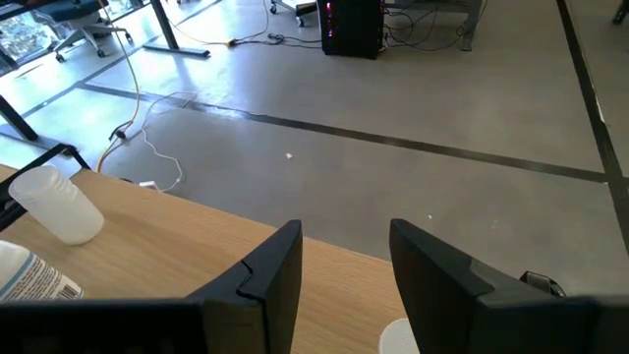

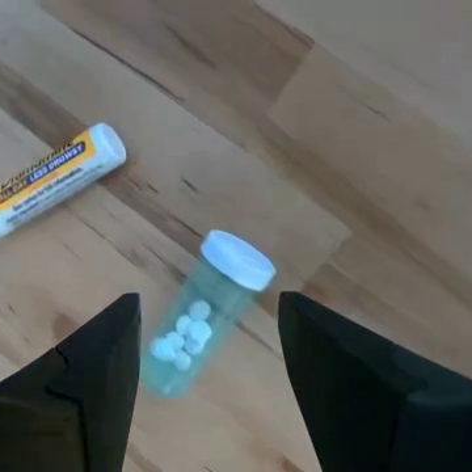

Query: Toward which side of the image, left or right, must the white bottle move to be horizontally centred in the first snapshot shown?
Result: right
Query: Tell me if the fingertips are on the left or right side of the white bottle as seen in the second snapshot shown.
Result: right
